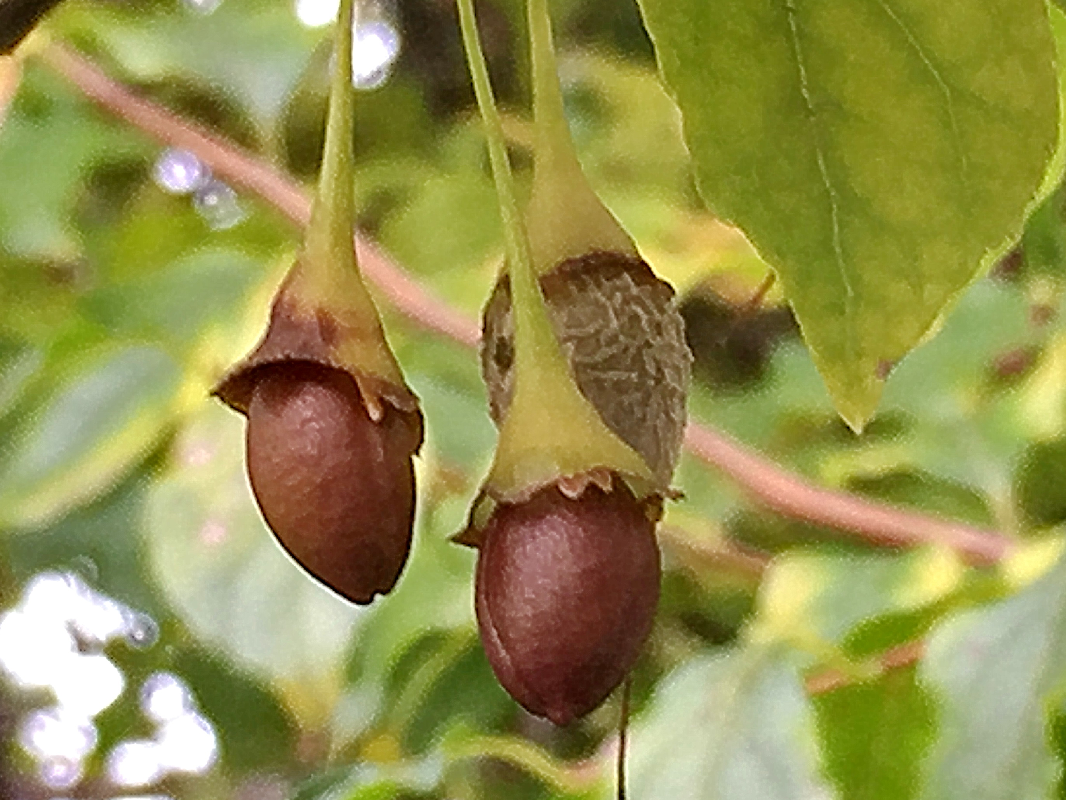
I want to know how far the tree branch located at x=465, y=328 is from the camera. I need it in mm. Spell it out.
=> One hundred sixty-one millimetres.
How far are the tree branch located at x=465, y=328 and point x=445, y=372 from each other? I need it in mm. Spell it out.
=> Twelve millimetres.
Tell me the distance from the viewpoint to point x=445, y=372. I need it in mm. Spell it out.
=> One hundred seventy-three millimetres.
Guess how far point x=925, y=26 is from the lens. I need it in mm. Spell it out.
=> Eighty-eight millimetres.
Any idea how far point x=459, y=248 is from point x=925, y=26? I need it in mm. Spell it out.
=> One hundred ten millimetres.
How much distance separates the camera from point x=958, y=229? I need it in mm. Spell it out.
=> Ninety millimetres.
